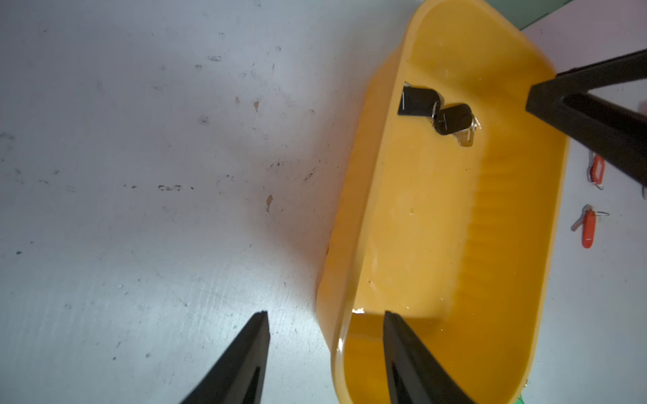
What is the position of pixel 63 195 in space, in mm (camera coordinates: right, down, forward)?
(-139, -2, 120)

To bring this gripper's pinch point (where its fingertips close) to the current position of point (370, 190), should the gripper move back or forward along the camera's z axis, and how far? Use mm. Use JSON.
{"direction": "forward", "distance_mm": 19}

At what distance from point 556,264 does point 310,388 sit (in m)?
0.335

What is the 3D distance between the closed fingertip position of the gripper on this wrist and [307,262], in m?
0.075

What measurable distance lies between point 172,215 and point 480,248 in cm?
24.5

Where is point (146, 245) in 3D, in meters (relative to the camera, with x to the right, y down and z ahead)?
(-0.105, 0.026, 0.134)

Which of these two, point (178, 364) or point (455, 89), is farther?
point (455, 89)

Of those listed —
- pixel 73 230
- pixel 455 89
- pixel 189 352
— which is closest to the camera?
pixel 73 230

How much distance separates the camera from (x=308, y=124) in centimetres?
16.7

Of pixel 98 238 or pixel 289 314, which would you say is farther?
pixel 289 314

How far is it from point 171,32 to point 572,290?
1.651 feet

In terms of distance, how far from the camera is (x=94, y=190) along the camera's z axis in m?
0.125

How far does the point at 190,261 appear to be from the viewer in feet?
0.466

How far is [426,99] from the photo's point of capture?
0.628 feet

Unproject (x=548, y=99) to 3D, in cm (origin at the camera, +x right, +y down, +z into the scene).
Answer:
(14.8, -6.1, 14.9)

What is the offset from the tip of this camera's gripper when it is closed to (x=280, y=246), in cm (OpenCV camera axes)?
(-3.2, -1.9, 6.6)

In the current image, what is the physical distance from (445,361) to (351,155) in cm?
17.8

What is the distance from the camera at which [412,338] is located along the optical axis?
77 mm

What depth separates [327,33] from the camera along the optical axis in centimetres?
17.2

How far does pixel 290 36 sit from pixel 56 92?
0.137m

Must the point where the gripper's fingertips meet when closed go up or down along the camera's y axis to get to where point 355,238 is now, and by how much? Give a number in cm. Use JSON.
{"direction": "up", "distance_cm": 3.1}

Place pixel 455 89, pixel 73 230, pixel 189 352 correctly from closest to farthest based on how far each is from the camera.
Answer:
pixel 73 230 < pixel 189 352 < pixel 455 89

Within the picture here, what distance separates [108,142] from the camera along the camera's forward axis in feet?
0.416

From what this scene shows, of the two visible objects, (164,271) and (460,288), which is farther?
(460,288)

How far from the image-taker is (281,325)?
16.3 centimetres

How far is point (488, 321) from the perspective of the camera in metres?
0.186

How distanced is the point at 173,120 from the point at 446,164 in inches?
8.74
